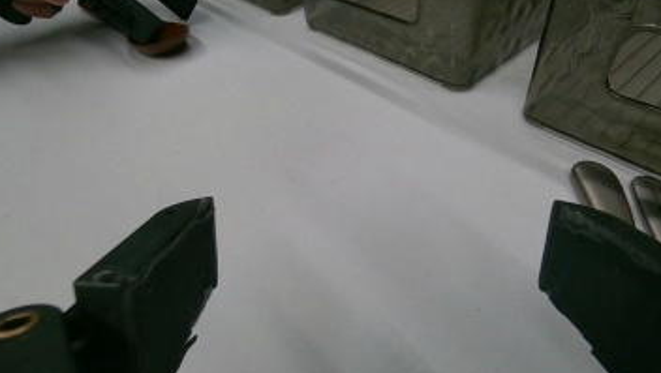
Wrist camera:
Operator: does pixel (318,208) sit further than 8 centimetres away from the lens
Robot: yes
